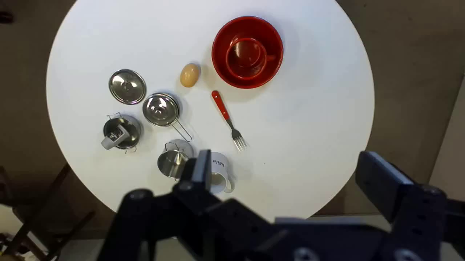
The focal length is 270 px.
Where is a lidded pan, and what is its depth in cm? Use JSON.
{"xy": [160, 109], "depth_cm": 69.6}
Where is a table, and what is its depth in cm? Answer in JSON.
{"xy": [298, 119], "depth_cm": 73.0}
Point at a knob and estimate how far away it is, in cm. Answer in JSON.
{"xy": [126, 86], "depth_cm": 69.3}
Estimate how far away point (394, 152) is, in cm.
168.7
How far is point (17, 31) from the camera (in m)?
1.419
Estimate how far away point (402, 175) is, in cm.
13.0
